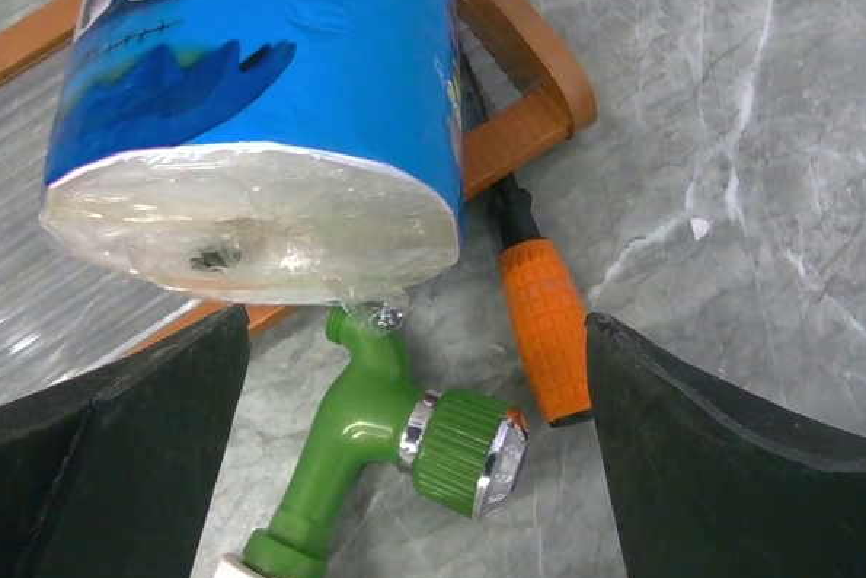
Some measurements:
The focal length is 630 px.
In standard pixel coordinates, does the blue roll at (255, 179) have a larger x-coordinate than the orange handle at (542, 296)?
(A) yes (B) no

B

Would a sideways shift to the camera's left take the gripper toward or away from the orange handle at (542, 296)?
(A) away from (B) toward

A

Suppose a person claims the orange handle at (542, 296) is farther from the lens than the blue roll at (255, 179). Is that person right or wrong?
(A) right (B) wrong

A

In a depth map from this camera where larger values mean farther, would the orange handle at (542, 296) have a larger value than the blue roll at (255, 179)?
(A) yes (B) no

A

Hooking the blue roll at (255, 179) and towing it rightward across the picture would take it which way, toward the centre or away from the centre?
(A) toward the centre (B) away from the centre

A

